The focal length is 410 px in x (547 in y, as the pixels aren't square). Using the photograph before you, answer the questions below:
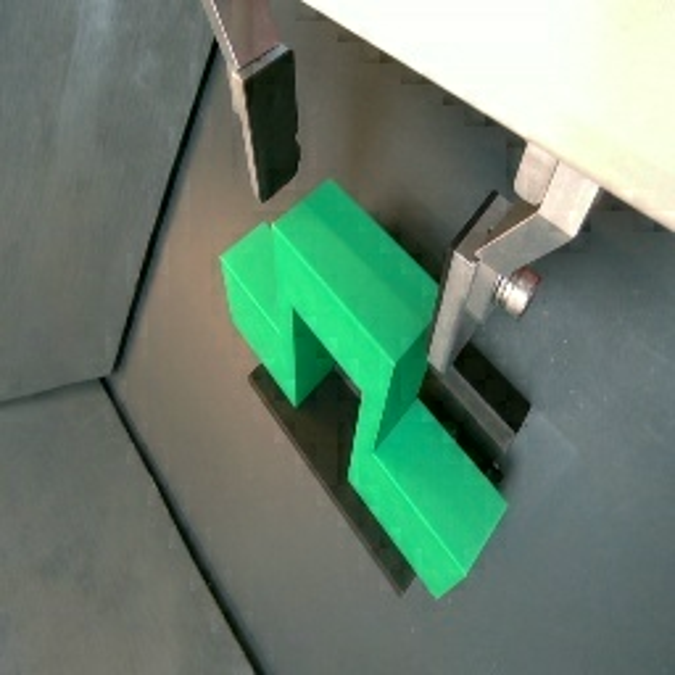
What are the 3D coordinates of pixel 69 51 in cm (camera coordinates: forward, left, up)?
(27.5, 17.6, 14.5)

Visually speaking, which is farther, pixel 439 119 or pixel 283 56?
pixel 439 119

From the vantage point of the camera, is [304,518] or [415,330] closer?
[415,330]

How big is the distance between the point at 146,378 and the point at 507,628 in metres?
0.300

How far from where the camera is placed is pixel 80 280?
333 mm

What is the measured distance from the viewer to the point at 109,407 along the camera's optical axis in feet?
1.223

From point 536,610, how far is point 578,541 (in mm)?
34

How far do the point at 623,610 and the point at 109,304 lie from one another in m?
0.372

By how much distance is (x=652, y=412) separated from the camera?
17.0 centimetres

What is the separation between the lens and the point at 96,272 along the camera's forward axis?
332 millimetres

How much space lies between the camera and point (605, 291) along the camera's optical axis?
0.580ft

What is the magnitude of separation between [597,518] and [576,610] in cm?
3.5

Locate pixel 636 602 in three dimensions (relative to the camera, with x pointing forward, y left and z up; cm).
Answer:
(17.6, -13.2, -8.6)

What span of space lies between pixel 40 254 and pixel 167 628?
0.782 ft

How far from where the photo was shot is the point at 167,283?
0.331m

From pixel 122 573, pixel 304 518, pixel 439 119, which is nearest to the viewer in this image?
pixel 439 119

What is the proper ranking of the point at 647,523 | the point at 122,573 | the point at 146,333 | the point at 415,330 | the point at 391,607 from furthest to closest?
the point at 146,333 → the point at 122,573 → the point at 391,607 → the point at 647,523 → the point at 415,330

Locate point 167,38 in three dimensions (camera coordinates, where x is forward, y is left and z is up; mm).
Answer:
(278, 111, 153)

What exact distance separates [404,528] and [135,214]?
0.873 feet

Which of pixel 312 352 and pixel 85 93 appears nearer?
pixel 312 352

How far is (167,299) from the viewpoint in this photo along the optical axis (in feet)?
1.091

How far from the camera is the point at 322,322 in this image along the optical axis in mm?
155

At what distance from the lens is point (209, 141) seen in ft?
0.976
